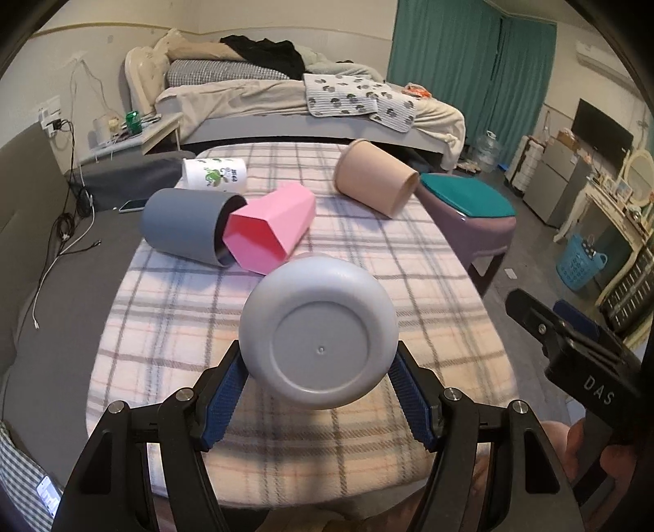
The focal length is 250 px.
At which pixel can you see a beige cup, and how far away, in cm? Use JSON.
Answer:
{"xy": [376, 182], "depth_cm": 28.4}

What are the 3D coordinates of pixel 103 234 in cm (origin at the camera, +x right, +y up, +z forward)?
(-64.4, 13.8, 54.4)

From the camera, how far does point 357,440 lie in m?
0.146

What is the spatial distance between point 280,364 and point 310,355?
12 millimetres

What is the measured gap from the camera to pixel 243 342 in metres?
0.096

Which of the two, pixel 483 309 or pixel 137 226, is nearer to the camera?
pixel 483 309

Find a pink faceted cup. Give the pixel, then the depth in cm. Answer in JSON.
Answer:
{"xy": [272, 227], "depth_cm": 19.6}

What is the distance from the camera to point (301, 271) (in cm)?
9.4

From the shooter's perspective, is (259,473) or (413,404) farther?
(259,473)

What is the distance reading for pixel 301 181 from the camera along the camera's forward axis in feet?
1.222

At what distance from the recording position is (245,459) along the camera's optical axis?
0.130 meters

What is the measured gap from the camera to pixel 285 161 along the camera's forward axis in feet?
1.389

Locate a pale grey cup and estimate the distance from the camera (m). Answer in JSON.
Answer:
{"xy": [319, 334], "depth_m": 0.093}

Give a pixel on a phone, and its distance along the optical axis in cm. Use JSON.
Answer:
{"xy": [133, 205], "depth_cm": 63.4}

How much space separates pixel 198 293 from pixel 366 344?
17.7 centimetres

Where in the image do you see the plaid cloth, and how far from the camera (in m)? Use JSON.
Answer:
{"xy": [172, 319], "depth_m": 0.193}

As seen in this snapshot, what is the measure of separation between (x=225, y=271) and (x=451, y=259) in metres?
0.260

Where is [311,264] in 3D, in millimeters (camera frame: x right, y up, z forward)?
(-2, 6, 95)

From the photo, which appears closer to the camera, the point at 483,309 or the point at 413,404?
the point at 413,404

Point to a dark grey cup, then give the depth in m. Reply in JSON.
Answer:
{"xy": [186, 227], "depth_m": 0.197}

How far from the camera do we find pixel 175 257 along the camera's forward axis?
241mm

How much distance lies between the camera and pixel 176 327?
0.618 ft

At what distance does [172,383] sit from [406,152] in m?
2.114
